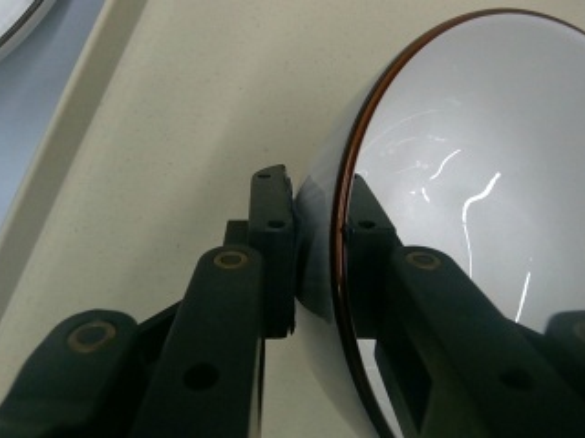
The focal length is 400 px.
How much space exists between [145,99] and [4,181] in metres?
0.061

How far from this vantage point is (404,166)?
0.403 ft

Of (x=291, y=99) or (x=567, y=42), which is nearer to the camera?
(x=567, y=42)

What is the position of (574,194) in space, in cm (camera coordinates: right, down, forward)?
(7.8, -0.7, 11.2)

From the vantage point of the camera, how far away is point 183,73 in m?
0.147

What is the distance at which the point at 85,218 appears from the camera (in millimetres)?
145

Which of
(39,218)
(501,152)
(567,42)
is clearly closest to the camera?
(567,42)

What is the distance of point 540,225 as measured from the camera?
12.0 centimetres

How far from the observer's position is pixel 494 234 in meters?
0.124

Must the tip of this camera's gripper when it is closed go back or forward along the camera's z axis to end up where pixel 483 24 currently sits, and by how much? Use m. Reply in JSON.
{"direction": "back", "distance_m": 0.022}

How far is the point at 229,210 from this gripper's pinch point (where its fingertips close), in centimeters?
5.0

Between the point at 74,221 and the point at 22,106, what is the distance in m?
0.048

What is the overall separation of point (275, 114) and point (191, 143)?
1.34 inches

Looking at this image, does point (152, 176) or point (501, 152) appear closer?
point (501, 152)

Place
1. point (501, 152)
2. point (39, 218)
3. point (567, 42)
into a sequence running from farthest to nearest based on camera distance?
1. point (39, 218)
2. point (501, 152)
3. point (567, 42)

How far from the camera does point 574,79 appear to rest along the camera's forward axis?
3.91 inches

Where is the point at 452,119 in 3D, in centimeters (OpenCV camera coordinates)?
(4.4, -2.7, 11.1)

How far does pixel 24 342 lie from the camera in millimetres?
144

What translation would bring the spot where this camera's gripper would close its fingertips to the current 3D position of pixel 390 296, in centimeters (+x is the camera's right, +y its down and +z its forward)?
(1.6, 1.7, -4.3)

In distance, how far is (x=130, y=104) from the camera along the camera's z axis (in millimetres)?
145

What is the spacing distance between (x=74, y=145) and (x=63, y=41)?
41 mm

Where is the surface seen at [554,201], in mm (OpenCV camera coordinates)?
(75, -5, 116)

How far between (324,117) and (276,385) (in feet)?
0.351

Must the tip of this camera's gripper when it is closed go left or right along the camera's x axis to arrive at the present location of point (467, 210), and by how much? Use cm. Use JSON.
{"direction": "right", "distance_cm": 5.3}

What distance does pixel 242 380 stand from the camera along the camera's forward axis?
0.158ft

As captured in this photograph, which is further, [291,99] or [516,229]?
[291,99]
